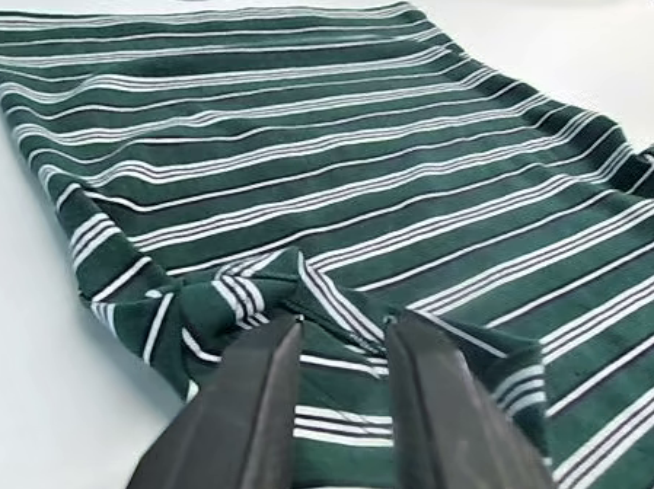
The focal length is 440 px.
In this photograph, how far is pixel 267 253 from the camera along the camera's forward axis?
17.2 centimetres

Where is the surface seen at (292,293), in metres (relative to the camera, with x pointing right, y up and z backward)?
(-0.012, -0.018, -0.156)

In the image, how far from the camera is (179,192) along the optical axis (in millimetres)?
187

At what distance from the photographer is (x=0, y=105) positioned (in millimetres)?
200

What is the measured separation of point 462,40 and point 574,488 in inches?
13.77

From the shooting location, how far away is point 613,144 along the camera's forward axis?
27.2cm

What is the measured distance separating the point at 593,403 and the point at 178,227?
16.8 cm

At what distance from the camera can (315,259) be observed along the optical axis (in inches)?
6.91

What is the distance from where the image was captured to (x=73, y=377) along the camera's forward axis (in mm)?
125

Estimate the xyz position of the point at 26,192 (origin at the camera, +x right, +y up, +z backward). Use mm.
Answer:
(-113, 19, -169)

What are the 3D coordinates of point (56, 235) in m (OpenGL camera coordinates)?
(-0.096, 0.003, -0.158)

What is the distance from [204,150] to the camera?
0.210 meters

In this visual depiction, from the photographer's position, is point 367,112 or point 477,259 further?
point 367,112

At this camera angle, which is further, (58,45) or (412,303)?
(58,45)

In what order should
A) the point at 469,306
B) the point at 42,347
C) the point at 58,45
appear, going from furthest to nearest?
the point at 58,45, the point at 469,306, the point at 42,347

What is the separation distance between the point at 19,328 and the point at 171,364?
4.7cm

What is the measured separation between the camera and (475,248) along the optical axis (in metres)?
0.201

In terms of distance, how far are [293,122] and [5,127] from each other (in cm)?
12.9

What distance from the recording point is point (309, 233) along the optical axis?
0.185 meters

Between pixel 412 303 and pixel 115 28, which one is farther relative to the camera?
pixel 115 28

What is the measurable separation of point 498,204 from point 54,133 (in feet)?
0.688

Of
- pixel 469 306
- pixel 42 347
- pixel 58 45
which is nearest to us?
pixel 42 347

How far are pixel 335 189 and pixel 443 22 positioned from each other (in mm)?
267
